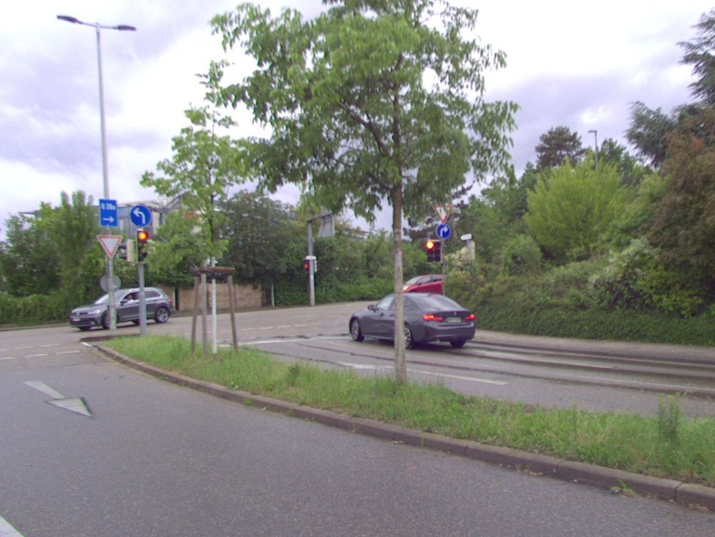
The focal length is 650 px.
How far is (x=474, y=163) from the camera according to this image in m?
8.06

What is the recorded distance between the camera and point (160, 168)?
12531mm

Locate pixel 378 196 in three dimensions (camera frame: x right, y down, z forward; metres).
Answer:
(0.29, -0.92, 8.64)

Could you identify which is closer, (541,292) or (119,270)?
(541,292)

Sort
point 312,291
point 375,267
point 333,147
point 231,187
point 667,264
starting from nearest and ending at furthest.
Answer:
point 333,147 < point 231,187 < point 667,264 < point 312,291 < point 375,267

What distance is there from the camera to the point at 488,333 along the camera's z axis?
2033 centimetres

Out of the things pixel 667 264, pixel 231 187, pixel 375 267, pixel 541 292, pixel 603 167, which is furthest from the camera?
pixel 375 267

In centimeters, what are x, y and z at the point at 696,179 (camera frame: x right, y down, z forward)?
(834, -215, 1516)

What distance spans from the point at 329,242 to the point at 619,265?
3384 centimetres

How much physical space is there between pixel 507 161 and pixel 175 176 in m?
6.57

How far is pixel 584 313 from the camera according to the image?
57.9 ft

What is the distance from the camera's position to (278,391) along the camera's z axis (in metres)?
9.29

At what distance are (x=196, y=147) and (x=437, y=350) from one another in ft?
25.9

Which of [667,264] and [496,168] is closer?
[496,168]

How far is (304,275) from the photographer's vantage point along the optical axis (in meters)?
48.5

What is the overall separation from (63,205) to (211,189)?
1403 inches

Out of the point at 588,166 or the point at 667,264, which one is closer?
the point at 667,264

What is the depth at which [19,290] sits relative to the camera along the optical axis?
45945 millimetres

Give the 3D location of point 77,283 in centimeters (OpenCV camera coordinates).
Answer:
(-1701, 91, 4295)

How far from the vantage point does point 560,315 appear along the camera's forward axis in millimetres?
18259

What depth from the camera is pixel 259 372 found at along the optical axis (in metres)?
10.5

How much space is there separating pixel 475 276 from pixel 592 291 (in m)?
8.66

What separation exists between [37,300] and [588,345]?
1441 inches
